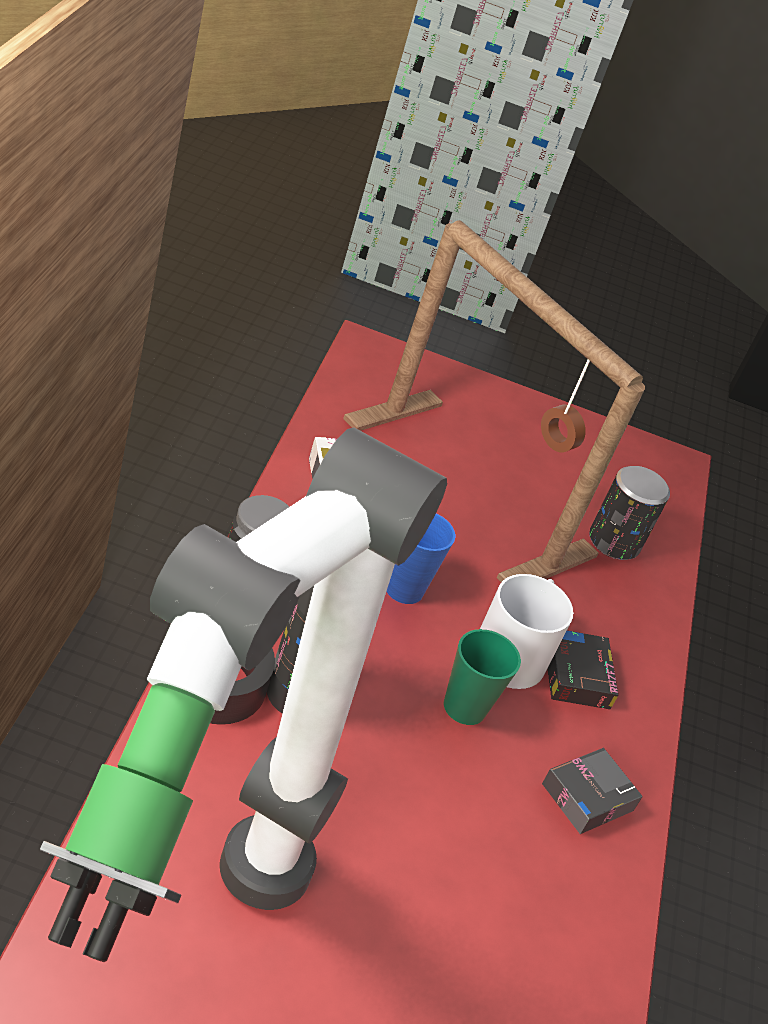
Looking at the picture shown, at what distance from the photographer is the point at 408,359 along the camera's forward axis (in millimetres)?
1886

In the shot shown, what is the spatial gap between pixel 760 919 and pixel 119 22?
1.81 m

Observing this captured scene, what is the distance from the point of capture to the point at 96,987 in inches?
48.42

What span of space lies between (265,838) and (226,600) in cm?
47.3

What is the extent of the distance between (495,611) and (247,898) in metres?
0.45

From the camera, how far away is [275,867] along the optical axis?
131.2 cm

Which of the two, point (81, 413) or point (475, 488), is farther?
point (81, 413)

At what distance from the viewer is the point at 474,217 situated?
11.284ft

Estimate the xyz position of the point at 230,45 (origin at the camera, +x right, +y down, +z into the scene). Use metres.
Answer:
(-0.436, -1.326, 3.945)

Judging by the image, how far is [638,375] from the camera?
1.60 metres

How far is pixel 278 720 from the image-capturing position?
1504 millimetres

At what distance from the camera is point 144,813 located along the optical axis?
0.85m

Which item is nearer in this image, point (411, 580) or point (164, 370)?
point (411, 580)

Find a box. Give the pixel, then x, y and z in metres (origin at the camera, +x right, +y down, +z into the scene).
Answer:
(583, 671), at (0.236, 0.188, 1.640)

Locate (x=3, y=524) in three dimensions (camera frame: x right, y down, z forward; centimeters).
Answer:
(-50.7, 1.7, 185.1)

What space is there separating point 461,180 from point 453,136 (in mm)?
113

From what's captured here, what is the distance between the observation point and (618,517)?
1809mm

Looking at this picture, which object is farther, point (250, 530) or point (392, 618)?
point (392, 618)
